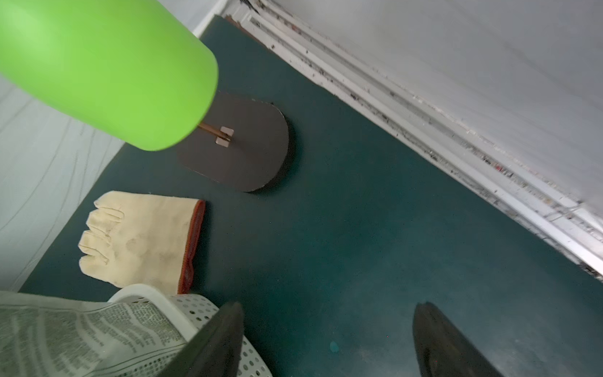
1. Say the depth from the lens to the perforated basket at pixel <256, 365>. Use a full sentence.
The perforated basket at pixel <256, 365> is at a depth of 26.7 cm.
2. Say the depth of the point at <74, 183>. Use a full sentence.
The point at <74, 183> is at a depth of 53.0 cm.
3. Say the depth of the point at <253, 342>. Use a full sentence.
The point at <253, 342> is at a depth of 31.3 cm.
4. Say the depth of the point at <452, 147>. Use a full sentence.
The point at <452, 147> is at a depth of 25.2 cm.
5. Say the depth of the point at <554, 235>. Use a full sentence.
The point at <554, 235> is at a depth of 20.2 cm.
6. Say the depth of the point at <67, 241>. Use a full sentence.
The point at <67, 241> is at a depth of 52.2 cm.
